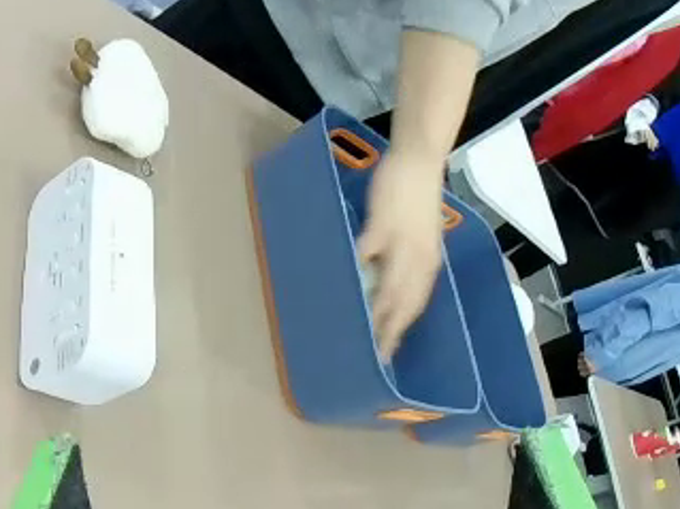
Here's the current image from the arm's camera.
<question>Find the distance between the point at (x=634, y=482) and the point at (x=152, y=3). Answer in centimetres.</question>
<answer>198.6 centimetres</answer>
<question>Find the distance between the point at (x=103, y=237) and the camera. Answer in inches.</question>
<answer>16.1 inches</answer>
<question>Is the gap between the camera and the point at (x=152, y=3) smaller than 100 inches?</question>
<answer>yes</answer>
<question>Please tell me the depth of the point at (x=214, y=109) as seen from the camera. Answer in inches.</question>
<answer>27.4 inches</answer>
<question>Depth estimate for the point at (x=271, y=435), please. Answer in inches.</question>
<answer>23.0 inches</answer>
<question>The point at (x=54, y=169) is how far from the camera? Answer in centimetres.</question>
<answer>49.3 centimetres</answer>
